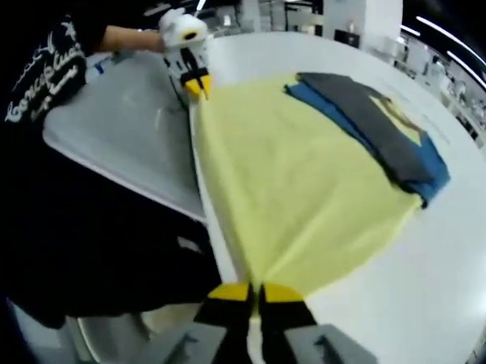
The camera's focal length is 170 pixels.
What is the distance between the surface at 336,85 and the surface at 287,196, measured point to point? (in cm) Around 27.1 centimetres, point to point.
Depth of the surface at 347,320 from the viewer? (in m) 0.081 metres or so.
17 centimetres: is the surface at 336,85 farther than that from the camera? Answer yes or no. Yes.
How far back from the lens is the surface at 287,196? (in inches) Close to 5.5 inches.
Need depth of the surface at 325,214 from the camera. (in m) 0.123 metres, roughly.
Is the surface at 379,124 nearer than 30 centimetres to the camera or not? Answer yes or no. Yes.
